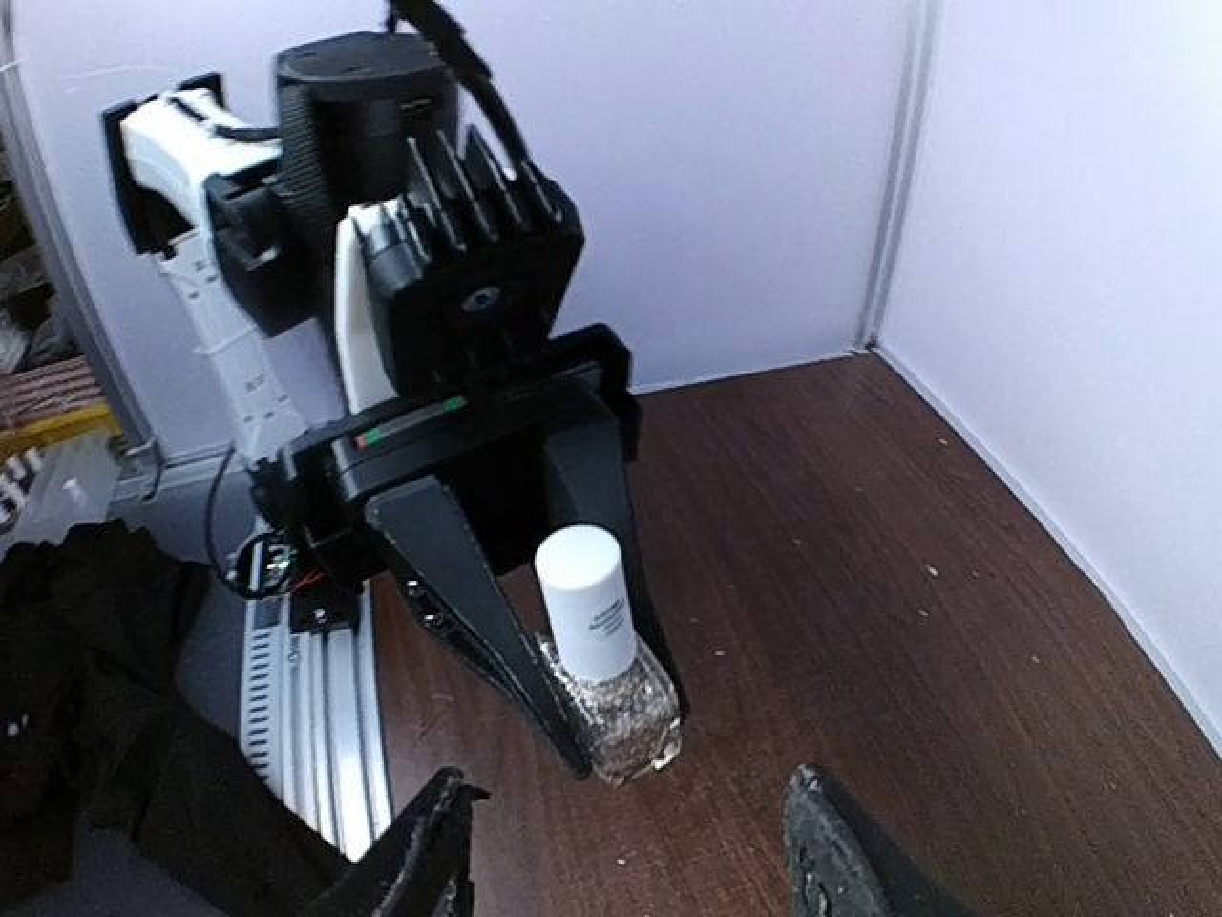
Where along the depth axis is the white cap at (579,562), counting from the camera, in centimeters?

11.5

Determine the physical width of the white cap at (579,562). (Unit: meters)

0.015

